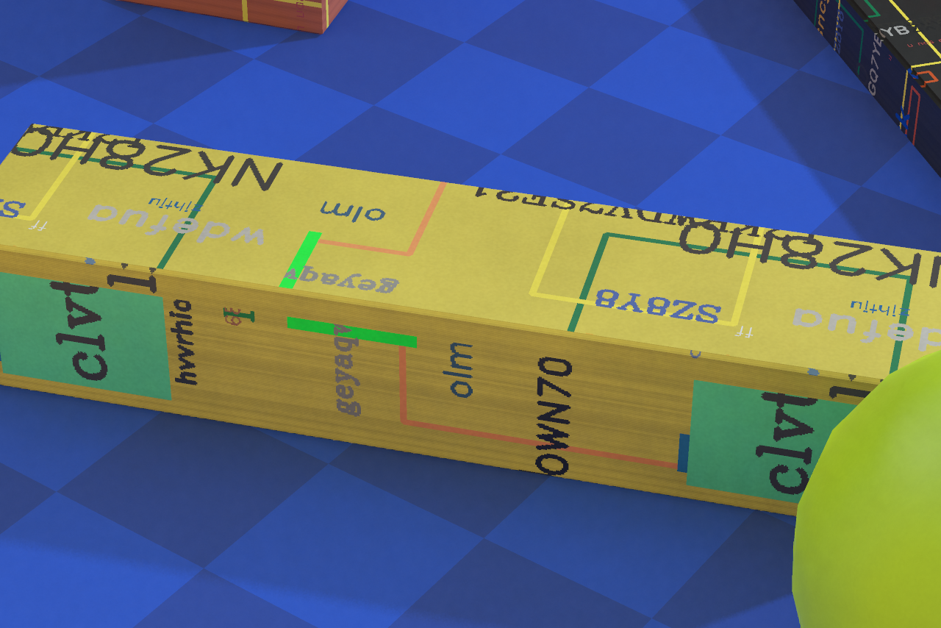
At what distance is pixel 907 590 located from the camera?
36.9cm

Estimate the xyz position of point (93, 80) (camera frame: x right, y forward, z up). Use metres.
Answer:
(-0.092, 0.594, 0.057)

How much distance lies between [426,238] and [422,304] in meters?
0.022

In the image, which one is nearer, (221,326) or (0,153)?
(221,326)

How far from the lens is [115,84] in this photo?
0.592m

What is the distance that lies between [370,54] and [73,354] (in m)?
0.150

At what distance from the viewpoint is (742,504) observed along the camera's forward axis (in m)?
0.464

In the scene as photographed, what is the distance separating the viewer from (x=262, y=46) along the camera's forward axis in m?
0.607

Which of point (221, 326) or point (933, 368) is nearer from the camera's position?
point (933, 368)

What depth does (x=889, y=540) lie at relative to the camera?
372 millimetres

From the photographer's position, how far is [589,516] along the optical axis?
0.464 m

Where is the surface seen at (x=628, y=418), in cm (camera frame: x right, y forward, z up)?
(3.0, 45.9, -2.0)

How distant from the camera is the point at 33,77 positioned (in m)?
0.595

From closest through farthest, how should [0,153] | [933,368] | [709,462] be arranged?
1. [933,368]
2. [709,462]
3. [0,153]

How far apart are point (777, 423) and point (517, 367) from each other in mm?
50

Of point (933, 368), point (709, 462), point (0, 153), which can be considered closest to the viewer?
point (933, 368)

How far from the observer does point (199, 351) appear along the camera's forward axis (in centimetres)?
47.6

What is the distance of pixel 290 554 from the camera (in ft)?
1.492

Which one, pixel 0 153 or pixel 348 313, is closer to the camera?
pixel 348 313

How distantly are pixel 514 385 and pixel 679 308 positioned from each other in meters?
0.035

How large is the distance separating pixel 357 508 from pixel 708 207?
0.422 feet

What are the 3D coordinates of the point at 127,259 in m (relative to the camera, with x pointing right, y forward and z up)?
(-0.066, 0.470, 0.010)

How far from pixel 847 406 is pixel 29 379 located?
0.165 metres
